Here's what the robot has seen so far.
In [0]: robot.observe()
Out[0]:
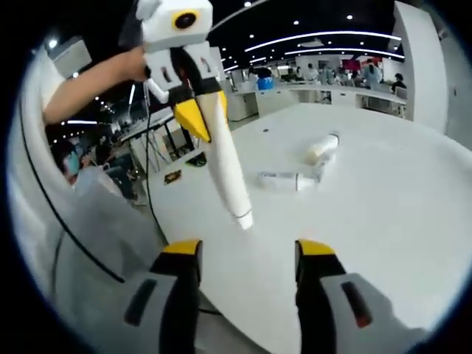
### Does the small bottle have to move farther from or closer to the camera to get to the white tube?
closer

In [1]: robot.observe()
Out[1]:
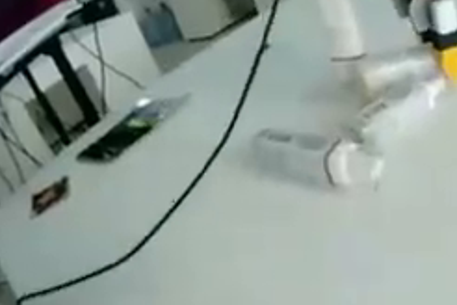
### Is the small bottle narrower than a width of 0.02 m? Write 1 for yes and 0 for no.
0

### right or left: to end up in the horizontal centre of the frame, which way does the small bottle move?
left

